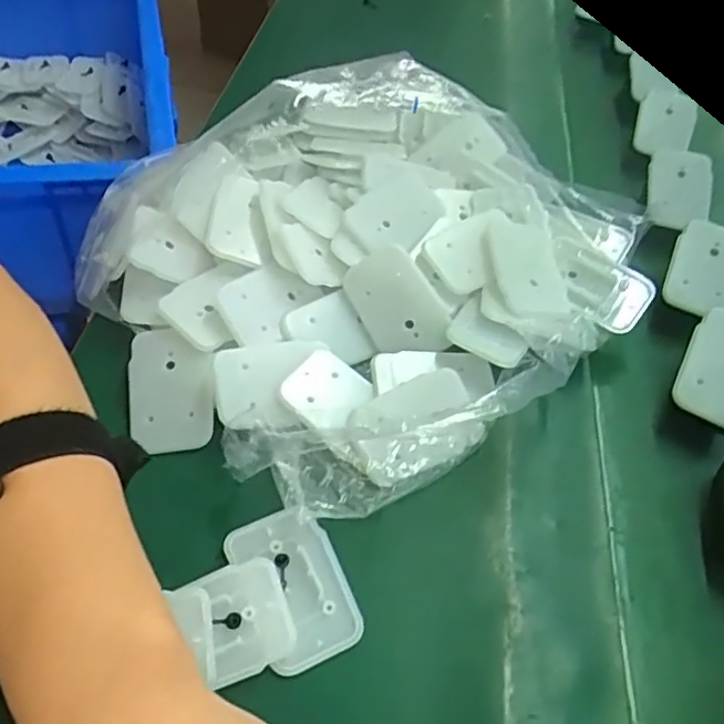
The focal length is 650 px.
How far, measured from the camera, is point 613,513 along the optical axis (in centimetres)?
32.3

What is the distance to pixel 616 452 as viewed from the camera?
13.74 inches

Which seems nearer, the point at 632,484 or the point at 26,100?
the point at 632,484

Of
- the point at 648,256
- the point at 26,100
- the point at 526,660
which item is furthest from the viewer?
the point at 26,100

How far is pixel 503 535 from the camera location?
0.30 metres

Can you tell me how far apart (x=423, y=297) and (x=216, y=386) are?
12.4cm

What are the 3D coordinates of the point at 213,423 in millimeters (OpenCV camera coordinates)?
(-75, 31, 326)

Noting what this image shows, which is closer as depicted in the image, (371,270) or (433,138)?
(371,270)

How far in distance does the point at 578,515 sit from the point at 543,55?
480mm

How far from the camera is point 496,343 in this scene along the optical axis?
1.128 feet

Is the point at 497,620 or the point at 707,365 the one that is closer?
the point at 497,620

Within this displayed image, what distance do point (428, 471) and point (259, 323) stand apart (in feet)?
0.39

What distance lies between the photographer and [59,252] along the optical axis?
482mm

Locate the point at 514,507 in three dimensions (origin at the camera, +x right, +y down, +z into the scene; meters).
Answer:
(0.073, 0.070, 0.312)

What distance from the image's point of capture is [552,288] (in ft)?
1.22

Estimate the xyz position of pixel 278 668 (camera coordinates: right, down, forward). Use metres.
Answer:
(-0.034, 0.124, 0.261)

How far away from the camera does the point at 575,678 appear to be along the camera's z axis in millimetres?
262

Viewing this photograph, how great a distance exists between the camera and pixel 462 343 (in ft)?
1.15

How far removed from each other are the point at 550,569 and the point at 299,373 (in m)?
0.15

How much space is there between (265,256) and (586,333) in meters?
0.18

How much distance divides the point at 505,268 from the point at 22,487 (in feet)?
0.88

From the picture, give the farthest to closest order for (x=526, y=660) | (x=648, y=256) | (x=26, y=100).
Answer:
(x=26, y=100)
(x=648, y=256)
(x=526, y=660)

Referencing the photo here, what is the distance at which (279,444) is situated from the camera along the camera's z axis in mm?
308
